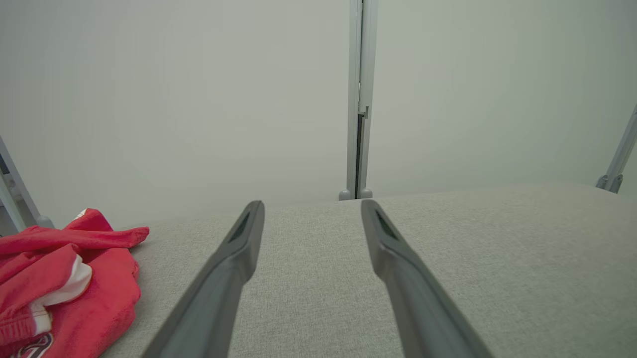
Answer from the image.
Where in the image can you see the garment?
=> column 65, row 283
